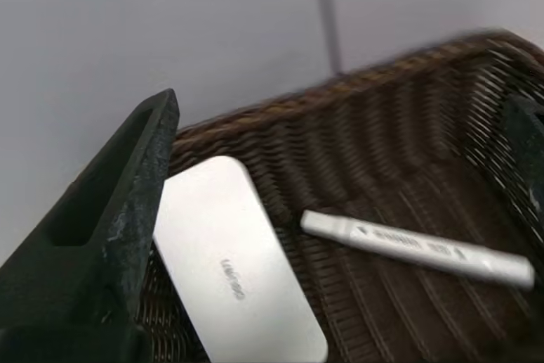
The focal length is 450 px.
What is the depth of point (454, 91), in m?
0.295
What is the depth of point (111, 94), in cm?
23.6
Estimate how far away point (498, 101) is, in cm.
28.9
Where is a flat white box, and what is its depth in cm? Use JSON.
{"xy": [238, 282], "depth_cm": 23.7}
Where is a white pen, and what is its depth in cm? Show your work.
Pixel: (418, 247)
Edges: (300, 224), (535, 274)
Size in pixels = sqrt((535 - 300)^2 + (274 - 224)^2) = 240 px
Actual size: about 14.6 cm
Depth = focal length * actual size / size in pixels = 450 * 14.6 / 240 = 27.4 cm
